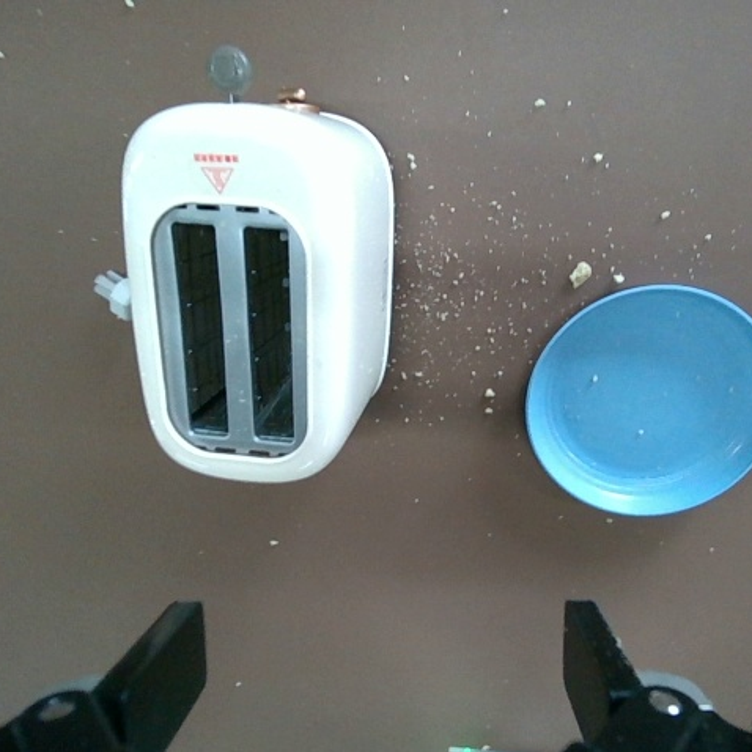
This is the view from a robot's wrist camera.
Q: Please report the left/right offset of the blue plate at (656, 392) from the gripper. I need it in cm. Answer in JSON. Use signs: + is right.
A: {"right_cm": 19.9}
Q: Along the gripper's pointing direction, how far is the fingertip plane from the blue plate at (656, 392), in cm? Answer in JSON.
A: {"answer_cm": 33.7}
